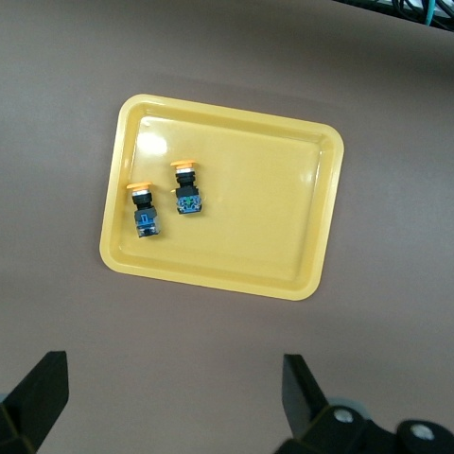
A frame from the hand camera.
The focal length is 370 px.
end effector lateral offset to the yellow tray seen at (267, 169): 11cm to the right
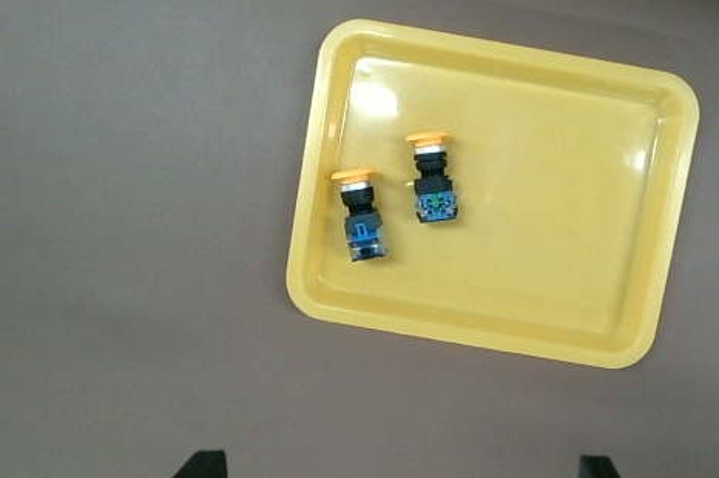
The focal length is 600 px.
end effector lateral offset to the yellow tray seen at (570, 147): 13cm to the right
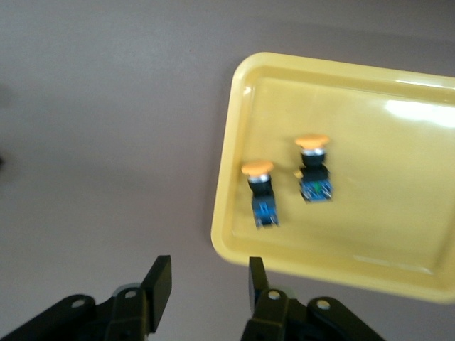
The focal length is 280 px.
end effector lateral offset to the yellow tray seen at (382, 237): 22cm to the right
